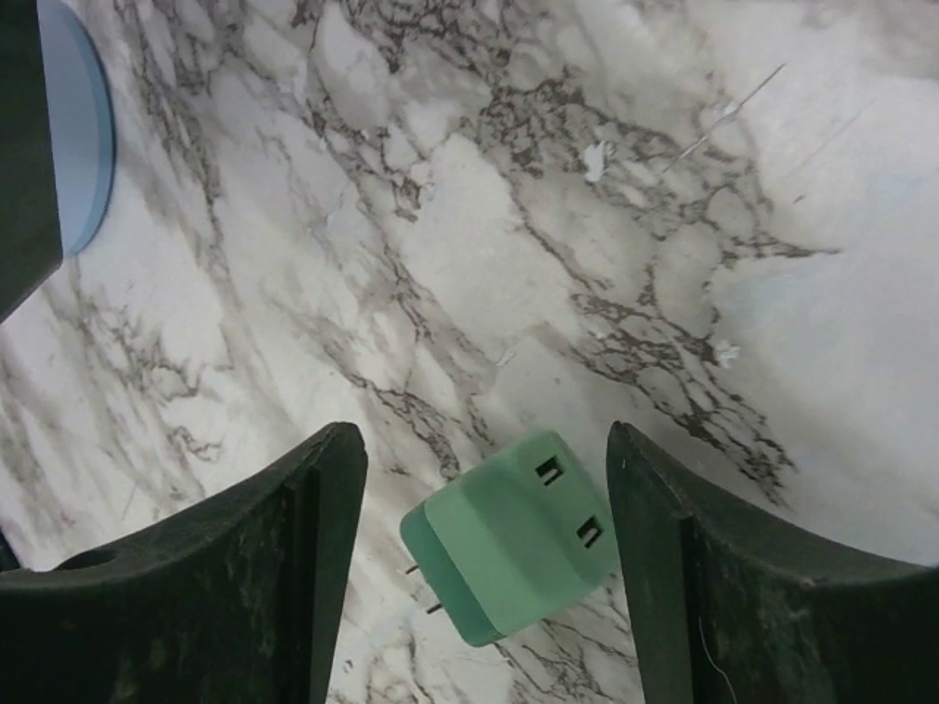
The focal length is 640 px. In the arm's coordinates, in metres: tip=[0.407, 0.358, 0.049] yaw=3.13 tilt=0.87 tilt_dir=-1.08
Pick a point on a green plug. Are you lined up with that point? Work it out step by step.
Green plug: pixel (508, 536)
Going straight down, the gripper lands at: (541, 411)
Gap right in the image ≈ 0.003 m
Gap up in the image ≈ -0.026 m
Image right, in the arm's axes = (cos(yaw), sin(yaw)) = (cos(3.13), sin(3.13)) = (-1.000, 0.012)
Image up, in the arm's axes = (-sin(yaw), cos(yaw)) = (-0.012, -1.000)
Move = gap right * image right + gap up * image up = 0.003 * (-1.000, 0.012) + (-0.026) * (-0.012, -1.000) = (-0.003, 0.026) m
Goal = tip + move = (0.407, 0.358) + (-0.003, 0.026) = (0.404, 0.384) m
Distance to move = sqrt((-0.003)^2 + 0.026^2) = 0.026 m
Lined up (within 0.02 m)? 0.026 >= 0.02, so no
